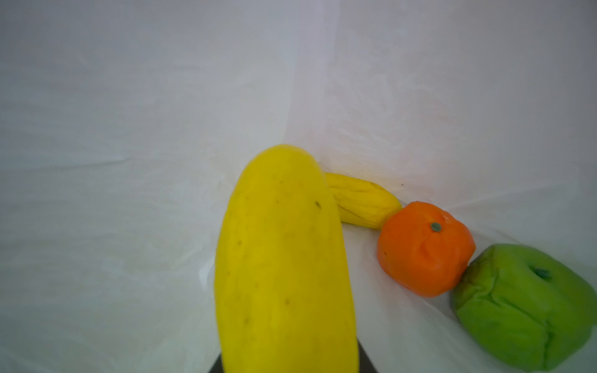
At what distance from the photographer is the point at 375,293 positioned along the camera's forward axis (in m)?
0.198

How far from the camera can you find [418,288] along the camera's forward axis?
174 millimetres

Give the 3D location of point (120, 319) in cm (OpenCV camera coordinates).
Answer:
(-16.9, 11.8, 18.8)

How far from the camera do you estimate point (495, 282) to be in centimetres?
15.1

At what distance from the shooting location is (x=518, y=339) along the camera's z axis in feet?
0.449

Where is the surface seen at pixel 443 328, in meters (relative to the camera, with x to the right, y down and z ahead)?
(0.124, 0.114, 0.178)

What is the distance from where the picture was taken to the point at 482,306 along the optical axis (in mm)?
152

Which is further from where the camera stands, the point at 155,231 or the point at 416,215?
the point at 155,231

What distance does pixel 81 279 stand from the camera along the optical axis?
21.6cm

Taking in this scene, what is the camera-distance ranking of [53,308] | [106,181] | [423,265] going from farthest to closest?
1. [106,181]
2. [53,308]
3. [423,265]

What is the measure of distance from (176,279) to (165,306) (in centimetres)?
2.6

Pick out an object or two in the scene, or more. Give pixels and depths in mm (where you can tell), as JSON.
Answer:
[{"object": "long yellow fruit", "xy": [284, 258]}, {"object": "small yellow fruit", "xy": [361, 199], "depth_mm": 234}]

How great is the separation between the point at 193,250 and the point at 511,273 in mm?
285

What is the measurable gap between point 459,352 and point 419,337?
30mm

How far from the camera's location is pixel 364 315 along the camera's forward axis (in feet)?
0.609

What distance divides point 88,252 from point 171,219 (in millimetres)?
94

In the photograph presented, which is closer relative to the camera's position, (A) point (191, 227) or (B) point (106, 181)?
(A) point (191, 227)

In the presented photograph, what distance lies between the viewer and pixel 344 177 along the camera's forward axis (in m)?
0.252
